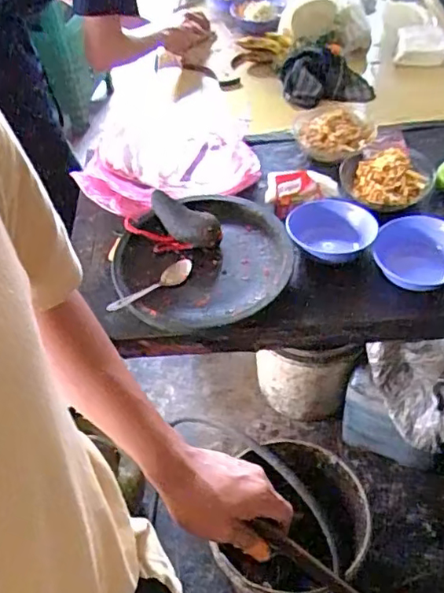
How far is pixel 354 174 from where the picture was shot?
3.662 feet

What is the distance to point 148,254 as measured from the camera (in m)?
0.995

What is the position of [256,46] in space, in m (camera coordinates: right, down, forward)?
(0.086, -0.626, 1.483)

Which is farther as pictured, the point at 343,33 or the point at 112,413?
the point at 343,33

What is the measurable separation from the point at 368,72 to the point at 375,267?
2.617 feet

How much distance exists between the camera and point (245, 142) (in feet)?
4.005

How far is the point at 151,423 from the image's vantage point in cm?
49.5

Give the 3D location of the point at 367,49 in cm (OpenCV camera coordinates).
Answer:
(38.5, -65.2, 157.6)

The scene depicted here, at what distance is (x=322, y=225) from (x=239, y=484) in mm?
630

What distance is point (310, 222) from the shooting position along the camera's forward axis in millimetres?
1046

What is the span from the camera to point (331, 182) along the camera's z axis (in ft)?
3.548

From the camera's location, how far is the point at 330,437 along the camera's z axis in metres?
1.614

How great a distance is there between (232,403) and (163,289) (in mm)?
876

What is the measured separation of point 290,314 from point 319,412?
75.3 cm

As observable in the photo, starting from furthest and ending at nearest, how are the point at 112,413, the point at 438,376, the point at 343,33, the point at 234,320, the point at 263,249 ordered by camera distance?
the point at 343,33 > the point at 438,376 > the point at 263,249 > the point at 234,320 > the point at 112,413

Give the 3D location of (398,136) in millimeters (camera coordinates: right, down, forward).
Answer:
(362, -326, 1210)

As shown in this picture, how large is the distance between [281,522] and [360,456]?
1103mm

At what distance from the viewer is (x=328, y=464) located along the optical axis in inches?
47.83

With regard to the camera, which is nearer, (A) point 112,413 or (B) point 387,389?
(A) point 112,413

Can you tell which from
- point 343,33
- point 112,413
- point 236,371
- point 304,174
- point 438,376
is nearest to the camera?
point 112,413

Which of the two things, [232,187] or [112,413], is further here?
[232,187]

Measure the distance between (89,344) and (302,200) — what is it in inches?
26.21

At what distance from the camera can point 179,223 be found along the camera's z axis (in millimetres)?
1000
